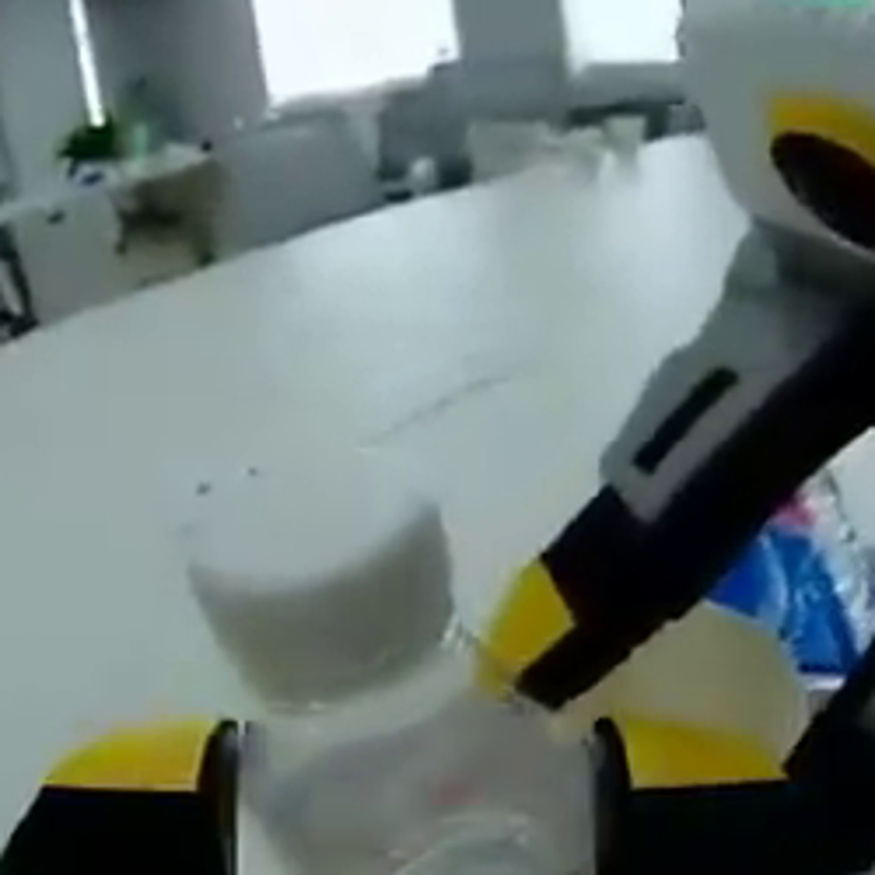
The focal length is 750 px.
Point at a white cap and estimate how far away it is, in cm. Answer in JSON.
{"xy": [313, 561], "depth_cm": 8.5}
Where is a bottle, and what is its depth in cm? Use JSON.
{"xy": [425, 803], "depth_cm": 8.9}
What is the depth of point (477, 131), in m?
2.103
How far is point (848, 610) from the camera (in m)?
0.240
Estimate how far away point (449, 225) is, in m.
1.004
